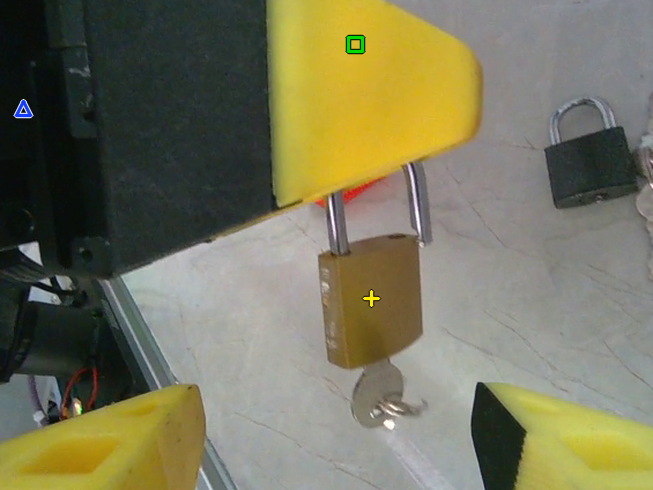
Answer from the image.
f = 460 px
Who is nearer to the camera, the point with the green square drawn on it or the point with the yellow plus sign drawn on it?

The point with the green square drawn on it.

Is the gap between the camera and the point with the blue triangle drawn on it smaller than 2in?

No.

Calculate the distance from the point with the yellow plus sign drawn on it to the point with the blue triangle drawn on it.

2.9in.

